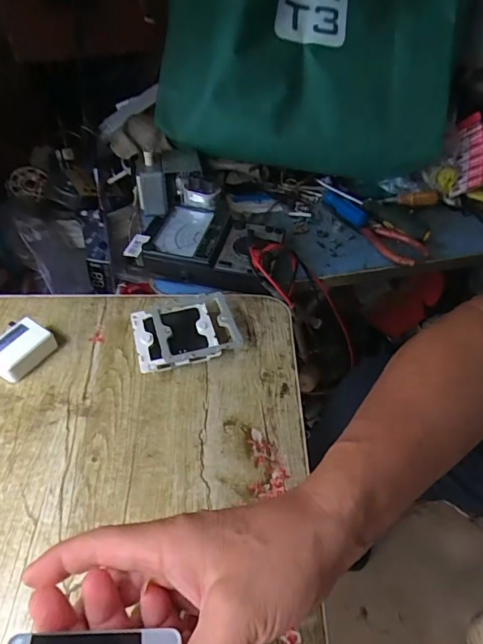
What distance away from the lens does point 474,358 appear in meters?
0.337

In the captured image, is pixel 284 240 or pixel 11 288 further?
pixel 11 288

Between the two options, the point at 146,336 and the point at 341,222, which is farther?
the point at 341,222

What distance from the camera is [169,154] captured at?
0.678 meters

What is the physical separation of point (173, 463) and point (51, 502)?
0.107 metres

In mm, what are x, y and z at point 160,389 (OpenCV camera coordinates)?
(-83, 70, 455)

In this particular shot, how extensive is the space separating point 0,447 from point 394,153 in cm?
84.1

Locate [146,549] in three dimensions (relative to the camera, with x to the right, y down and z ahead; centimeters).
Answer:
(-5.0, 11.9, 23.2)

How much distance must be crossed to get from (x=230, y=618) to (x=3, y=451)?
0.298m

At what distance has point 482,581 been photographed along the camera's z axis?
75.1 centimetres

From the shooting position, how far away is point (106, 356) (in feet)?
1.586

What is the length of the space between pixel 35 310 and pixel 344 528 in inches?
17.32

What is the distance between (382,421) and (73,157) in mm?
826

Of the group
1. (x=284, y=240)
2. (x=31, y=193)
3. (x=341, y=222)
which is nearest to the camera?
(x=284, y=240)

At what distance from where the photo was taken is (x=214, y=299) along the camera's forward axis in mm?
503

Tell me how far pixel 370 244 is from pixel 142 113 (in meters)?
0.421

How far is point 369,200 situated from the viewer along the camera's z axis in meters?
0.691

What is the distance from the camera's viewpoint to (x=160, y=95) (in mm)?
668

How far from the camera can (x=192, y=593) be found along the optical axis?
0.732 ft

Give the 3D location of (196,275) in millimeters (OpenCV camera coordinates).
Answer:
(-56, -59, 553)

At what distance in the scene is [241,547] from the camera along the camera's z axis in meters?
0.224

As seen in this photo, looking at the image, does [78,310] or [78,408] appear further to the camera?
[78,310]

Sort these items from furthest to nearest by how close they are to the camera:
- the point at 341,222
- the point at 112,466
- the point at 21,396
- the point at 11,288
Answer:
the point at 11,288
the point at 341,222
the point at 21,396
the point at 112,466
